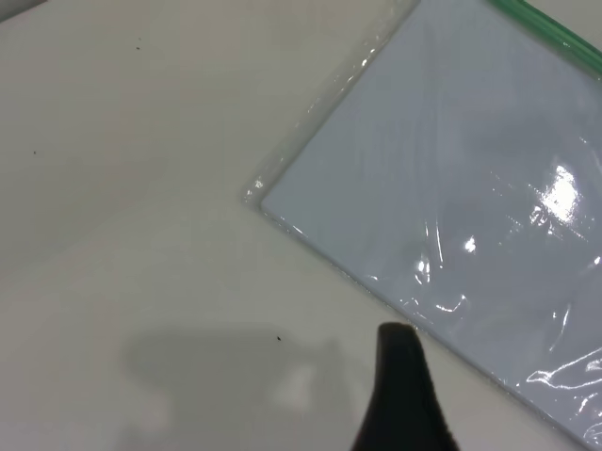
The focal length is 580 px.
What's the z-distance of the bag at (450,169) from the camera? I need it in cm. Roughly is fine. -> Roughly 38 centimetres
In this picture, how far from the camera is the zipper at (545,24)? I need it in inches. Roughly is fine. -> Roughly 16 inches
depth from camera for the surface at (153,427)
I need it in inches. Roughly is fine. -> Roughly 13 inches
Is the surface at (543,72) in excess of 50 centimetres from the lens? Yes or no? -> No
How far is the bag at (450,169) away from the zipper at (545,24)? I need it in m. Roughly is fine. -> Roughly 0.13 metres
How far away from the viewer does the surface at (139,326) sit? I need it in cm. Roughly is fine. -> Roughly 34 centimetres
